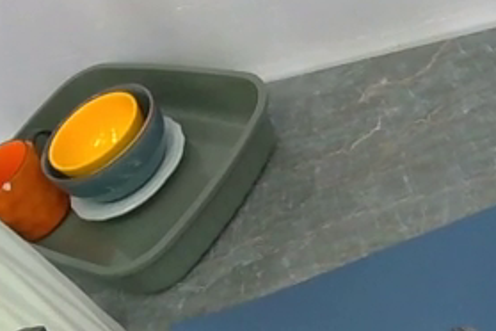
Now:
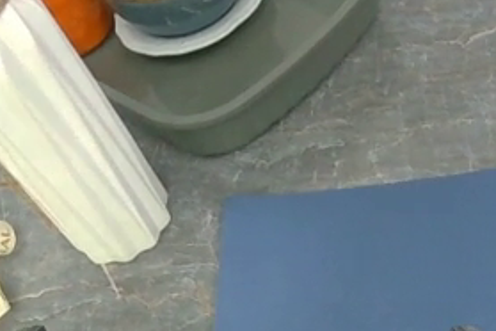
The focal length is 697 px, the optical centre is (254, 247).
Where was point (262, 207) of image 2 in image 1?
[203, 325]
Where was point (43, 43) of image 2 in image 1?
out of view
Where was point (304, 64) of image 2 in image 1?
[215, 200]
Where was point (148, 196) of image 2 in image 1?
out of view
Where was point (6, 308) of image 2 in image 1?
out of view
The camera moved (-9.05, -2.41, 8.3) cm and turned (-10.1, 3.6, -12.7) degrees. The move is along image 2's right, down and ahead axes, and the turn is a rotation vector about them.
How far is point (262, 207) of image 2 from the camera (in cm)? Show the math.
Match in image 1: (203, 325)
Lens distortion: small
With the camera's turn undone = (203, 325) rotated by (10.1, -3.6, 12.7) degrees = (157, 185)
Parallax in x = 157 - 262 = -105 px
Pixels from centre = 157 - 254 = -97 px
Depth = (focal length * move right - pixels from centre * move ahead) / parallax = (697 * (-9.05) - (-97) * 8.3) / (-105) = (-6307.85 - (-805.1)) / (-105) = -5502.75 / (-105) = 52.4 cm
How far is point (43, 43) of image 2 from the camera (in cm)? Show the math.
Match in image 1: out of view, so can't triangulate
Depth ~ 39.1 cm
